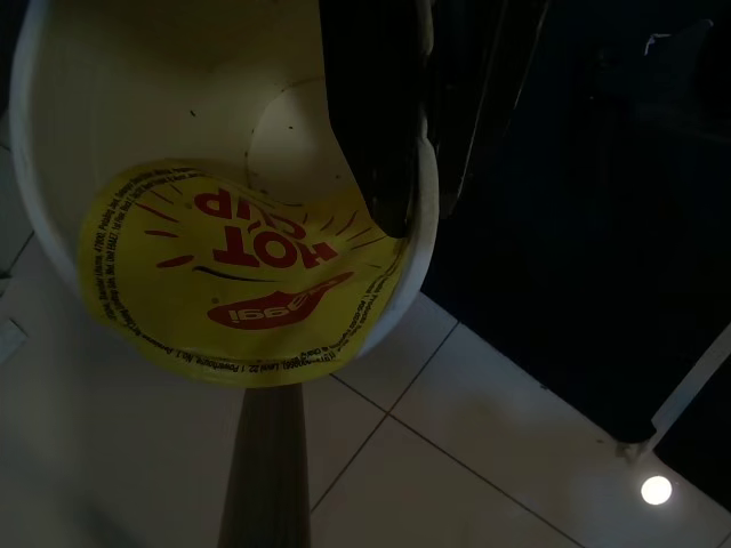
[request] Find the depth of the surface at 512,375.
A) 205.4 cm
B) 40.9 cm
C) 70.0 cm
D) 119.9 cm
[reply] C
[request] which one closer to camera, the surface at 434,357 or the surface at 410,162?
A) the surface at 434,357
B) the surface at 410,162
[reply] B
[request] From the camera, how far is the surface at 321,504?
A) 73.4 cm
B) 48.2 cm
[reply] A
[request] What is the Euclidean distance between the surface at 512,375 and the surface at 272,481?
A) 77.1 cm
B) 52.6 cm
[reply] B
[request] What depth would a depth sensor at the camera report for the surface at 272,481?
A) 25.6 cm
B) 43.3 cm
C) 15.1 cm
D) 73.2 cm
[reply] A
